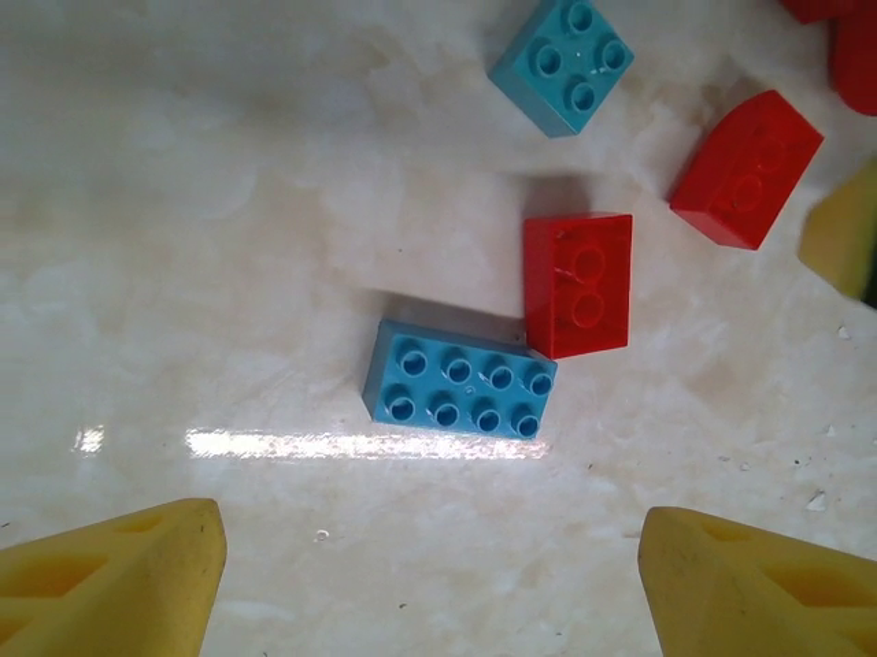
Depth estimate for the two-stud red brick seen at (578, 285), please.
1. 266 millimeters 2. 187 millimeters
2. 187 millimeters
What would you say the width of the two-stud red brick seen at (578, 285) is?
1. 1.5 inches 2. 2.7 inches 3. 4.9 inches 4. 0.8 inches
1. 1.5 inches
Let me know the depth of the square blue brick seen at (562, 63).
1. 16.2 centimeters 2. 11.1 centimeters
1. 16.2 centimeters
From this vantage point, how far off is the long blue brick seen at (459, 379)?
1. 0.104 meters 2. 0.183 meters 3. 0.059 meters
2. 0.183 meters
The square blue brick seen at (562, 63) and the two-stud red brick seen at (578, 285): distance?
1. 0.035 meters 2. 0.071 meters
2. 0.071 meters
